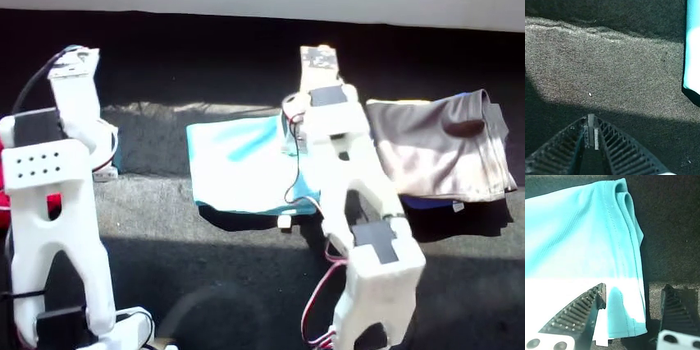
[request] The spot at pixel (540,96) or the spot at pixel (611,161): which one is farther away from the camera?
[reply] spot at pixel (540,96)
[request] Not the pixel distance, the real one: how far is the spot at pixel (676,157) from the spot at pixel (569,103) in cm? Number only.
[reply] 13.8
[request] From where this photo was taken, how far away is the spot at pixel (621,116) in cm? Number only.
[reply] 22.8
[request] Give me the depth of the spot at pixel (569,103). (Unit: cm) Number only.
[reply] 22.2
[request] Please give distance of the spot at pixel (611,161) from the spot at pixel (621,116). (Unit: cm) Number only.
[reply] 13.4
[request] What's the depth of the spot at pixel (676,157) in this frame in cm? Number only.
[reply] 24.1
[request] What distance separates the spot at pixel (640,58) from the camera in cm? Number only.
[reply] 21.3
[request] The spot at pixel (680,91) is how far from the camera in cm? Number only.
[reply] 22.2
